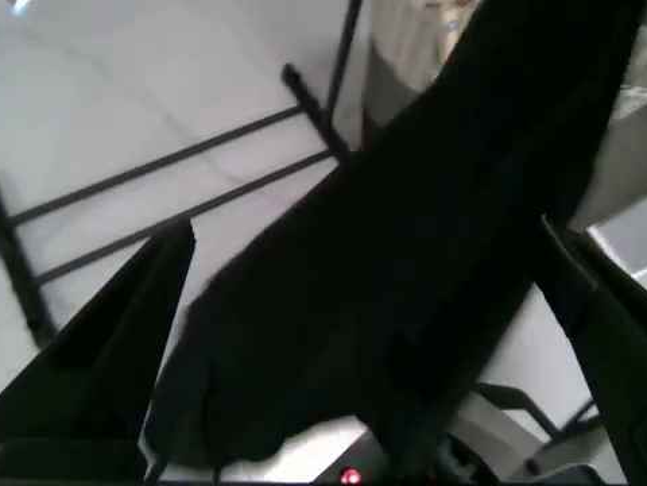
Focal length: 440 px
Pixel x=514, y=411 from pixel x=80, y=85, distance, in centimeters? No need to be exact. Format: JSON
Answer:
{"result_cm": 112}
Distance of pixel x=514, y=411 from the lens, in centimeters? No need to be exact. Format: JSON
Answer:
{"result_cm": 68}
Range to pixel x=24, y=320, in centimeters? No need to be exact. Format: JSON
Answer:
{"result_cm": 80}
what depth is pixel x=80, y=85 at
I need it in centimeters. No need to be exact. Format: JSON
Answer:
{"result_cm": 101}
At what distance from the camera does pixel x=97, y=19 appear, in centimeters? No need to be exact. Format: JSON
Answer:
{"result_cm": 108}
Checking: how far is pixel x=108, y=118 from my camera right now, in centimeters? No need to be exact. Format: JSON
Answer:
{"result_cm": 99}
